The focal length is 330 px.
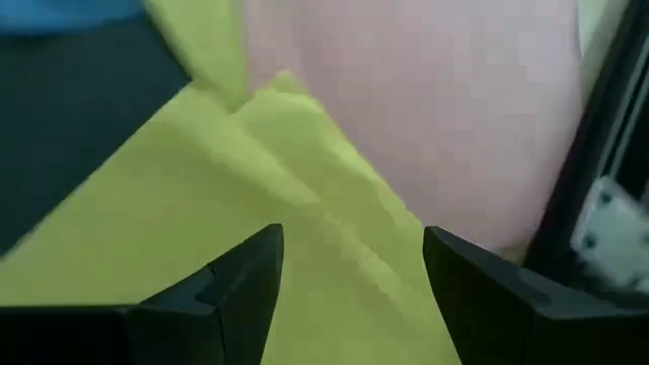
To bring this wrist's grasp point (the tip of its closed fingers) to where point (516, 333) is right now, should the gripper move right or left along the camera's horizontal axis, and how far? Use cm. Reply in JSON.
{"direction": "right", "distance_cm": 2.6}

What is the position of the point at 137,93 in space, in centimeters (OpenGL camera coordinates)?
(-7.4, 3.6, -12.8)

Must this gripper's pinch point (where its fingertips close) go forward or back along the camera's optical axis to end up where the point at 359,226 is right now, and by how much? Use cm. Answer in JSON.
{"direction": "forward", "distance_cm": 5.0}

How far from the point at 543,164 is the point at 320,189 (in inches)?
5.59

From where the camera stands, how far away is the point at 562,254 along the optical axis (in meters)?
0.185

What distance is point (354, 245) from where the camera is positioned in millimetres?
158

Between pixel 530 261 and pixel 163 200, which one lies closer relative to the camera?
pixel 163 200

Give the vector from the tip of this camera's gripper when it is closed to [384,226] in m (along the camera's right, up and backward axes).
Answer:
(0.019, -0.003, -0.055)

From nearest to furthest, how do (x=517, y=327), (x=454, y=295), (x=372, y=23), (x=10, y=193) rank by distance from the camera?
1. (x=517, y=327)
2. (x=454, y=295)
3. (x=10, y=193)
4. (x=372, y=23)

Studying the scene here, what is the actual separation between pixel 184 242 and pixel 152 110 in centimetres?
5.5

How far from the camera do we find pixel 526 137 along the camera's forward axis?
0.636 feet

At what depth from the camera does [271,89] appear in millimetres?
147

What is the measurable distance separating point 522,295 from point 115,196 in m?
0.137

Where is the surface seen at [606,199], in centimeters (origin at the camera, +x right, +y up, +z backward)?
(16.6, -0.9, -19.2)

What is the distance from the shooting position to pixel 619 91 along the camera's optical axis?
214mm

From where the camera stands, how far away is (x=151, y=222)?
0.430ft

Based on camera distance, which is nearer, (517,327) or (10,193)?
(517,327)

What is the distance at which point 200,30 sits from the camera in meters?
0.138

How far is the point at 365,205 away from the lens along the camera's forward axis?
0.161 metres

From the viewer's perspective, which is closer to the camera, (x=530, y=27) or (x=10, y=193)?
(x=10, y=193)

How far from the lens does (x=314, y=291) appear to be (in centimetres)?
15.1

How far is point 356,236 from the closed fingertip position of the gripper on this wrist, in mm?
50

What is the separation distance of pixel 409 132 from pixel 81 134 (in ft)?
0.464

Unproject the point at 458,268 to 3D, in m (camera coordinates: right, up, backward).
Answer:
(0.033, -0.021, -0.083)

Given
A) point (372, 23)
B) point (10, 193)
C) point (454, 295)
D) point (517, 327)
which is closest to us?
point (517, 327)

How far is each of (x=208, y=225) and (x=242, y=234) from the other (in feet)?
0.048

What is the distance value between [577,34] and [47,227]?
11.88 inches
